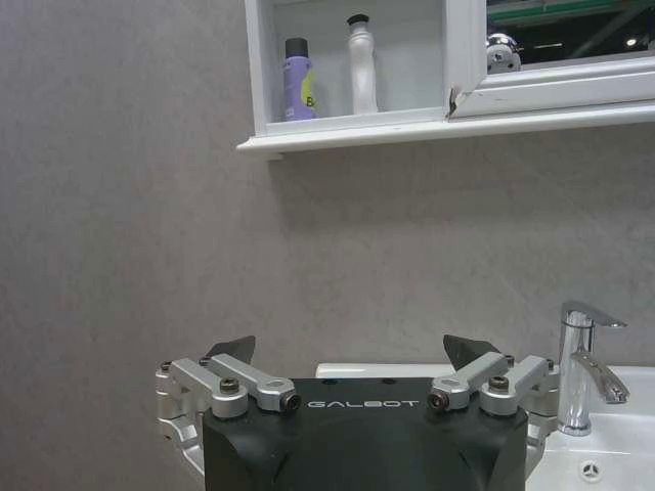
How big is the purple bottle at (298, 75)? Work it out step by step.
Actual size ≈ 11.7 cm
Edge pixels: (297, 38), (300, 118)
Apparent size = √((300 − 297)² + (118 − 38)²) = 80 px
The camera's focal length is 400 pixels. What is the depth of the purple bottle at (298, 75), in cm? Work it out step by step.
Depth = focal length × actual size / apparent size = 400 × 11.7 / 80 = 58.5 cm
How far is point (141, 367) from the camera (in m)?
0.801
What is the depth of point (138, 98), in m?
0.726
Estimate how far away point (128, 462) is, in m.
0.843
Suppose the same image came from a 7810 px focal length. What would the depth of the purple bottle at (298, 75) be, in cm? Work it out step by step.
Depth = focal length × actual size / apparent size = 7810 × 11.7 / 80 = 1142.2 cm
